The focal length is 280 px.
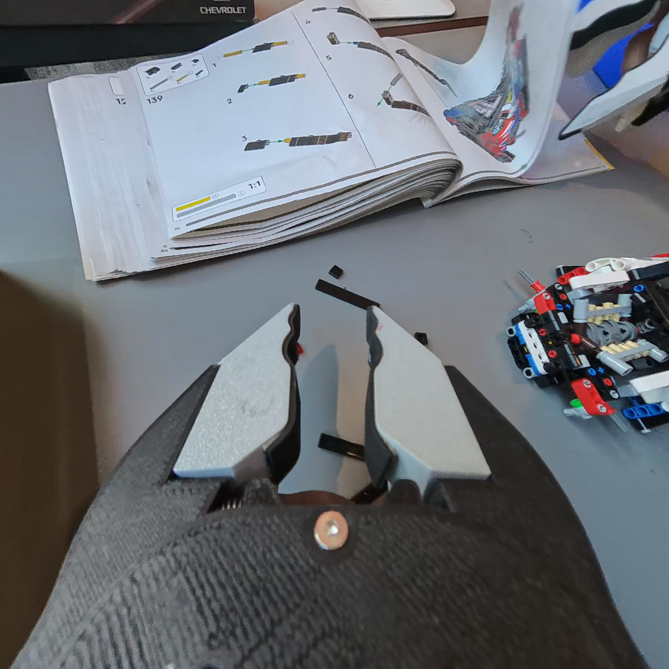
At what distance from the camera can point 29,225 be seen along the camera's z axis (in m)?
0.18

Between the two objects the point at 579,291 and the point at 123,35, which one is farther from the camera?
the point at 123,35

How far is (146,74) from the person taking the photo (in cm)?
22.9

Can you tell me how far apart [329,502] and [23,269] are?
0.23 meters

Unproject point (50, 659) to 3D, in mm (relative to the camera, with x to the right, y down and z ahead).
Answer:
(-40, 46, 40)

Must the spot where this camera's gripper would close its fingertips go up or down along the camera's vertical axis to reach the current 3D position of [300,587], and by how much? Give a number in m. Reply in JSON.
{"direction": "down", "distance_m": 0.054}

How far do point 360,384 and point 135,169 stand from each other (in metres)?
0.22

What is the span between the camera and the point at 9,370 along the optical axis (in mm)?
150

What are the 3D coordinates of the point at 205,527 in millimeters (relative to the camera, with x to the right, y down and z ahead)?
(-23, 34, 50)

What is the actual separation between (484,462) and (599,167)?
43.3cm

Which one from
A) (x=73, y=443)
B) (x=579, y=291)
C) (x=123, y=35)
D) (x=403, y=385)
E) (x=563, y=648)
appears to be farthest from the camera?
(x=123, y=35)

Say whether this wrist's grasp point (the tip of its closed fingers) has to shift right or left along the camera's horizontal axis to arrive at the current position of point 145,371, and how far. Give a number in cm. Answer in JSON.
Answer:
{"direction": "left", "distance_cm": 10.9}

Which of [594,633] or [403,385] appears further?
[403,385]

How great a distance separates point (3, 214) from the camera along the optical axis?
0.18 meters

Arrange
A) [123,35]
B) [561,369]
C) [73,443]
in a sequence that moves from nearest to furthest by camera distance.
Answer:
[73,443] < [561,369] < [123,35]

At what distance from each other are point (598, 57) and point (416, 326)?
327mm

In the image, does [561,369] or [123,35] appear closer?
[561,369]

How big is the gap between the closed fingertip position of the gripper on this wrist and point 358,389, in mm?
60

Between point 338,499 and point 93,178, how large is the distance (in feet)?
0.87

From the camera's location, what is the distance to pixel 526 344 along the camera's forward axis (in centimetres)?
19.9

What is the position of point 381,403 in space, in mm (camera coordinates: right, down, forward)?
(13, 20, 80)

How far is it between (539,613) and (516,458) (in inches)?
1.19

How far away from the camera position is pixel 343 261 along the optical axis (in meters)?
0.21

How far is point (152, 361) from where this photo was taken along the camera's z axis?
165 millimetres

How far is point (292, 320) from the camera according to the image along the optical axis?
119mm

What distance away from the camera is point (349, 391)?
0.590ft

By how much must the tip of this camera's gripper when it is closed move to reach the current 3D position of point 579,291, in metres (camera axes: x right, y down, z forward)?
(0.200, -0.020, 0.076)
